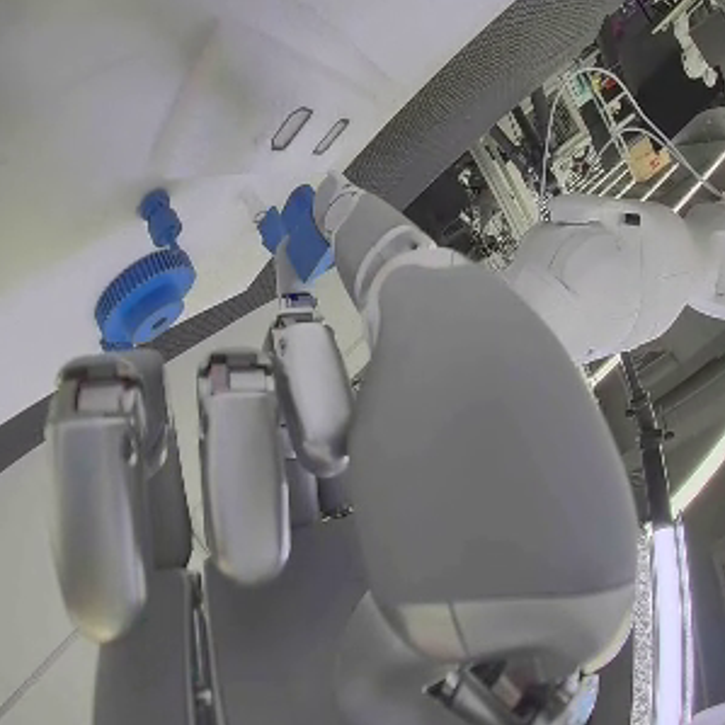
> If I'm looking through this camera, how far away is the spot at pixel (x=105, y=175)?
Around 85 mm.
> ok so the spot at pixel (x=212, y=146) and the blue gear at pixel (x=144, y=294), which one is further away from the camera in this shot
The blue gear at pixel (x=144, y=294), I'd say.
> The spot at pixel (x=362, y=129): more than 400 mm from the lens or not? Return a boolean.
False
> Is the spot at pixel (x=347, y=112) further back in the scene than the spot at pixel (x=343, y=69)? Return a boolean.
True
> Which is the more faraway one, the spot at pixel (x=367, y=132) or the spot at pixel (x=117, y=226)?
It's the spot at pixel (x=367, y=132).
